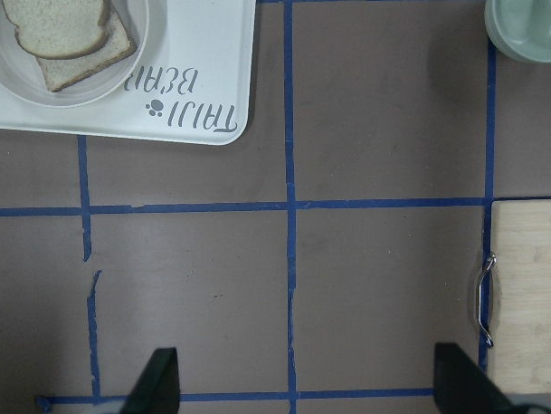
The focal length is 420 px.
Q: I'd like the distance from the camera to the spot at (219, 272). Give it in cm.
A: Roughly 51.0 centimeters from the viewpoint.
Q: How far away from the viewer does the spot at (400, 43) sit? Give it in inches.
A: The camera is 19.1 inches from the spot at (400, 43).
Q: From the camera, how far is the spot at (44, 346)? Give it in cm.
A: It's about 51.4 centimeters away.
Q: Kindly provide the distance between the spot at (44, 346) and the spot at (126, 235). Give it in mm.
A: Approximately 173 millimeters.
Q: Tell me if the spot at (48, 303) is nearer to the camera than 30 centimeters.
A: no
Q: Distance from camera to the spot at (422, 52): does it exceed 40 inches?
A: no
